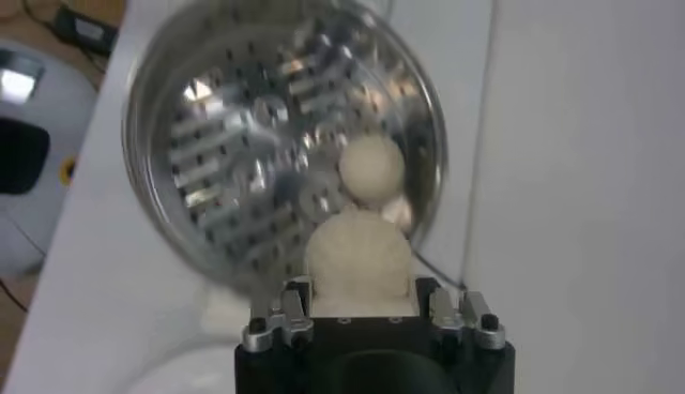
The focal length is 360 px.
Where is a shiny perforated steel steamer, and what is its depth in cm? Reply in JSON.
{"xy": [272, 77], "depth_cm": 38.2}
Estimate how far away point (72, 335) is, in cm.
41.8
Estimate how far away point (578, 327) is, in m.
0.61
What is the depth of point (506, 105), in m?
0.62
